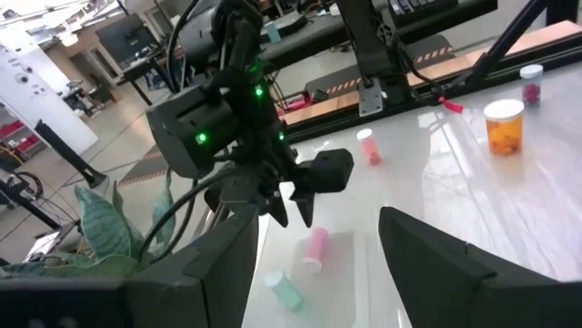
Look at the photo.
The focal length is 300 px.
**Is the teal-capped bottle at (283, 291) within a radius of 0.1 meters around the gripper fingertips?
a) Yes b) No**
b

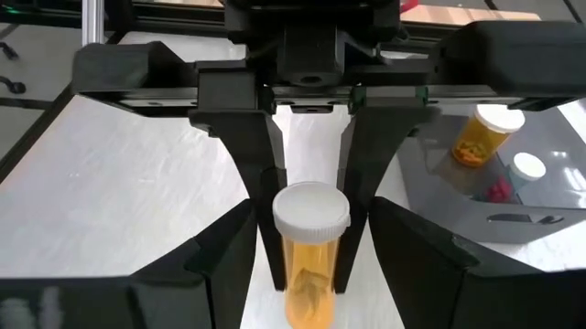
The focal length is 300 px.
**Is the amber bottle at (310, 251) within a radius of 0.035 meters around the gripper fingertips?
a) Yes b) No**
a

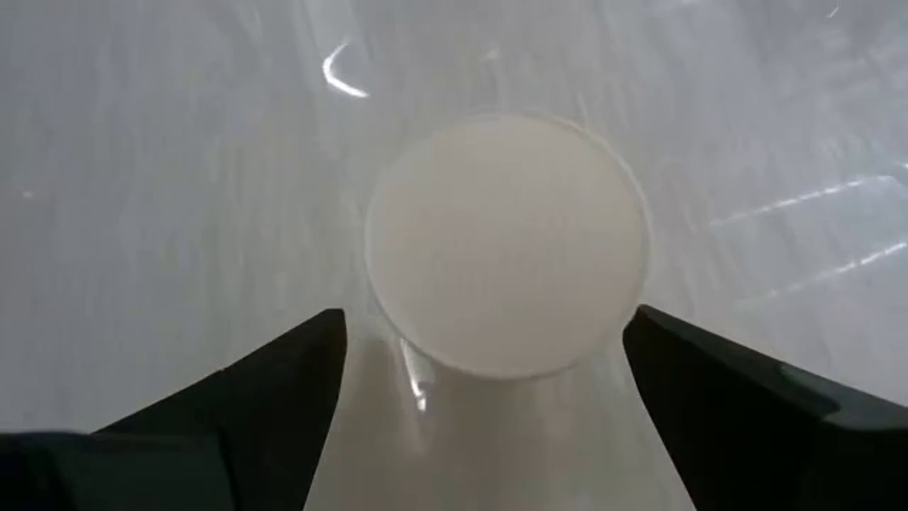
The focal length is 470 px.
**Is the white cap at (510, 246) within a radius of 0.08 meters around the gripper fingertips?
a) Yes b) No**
a

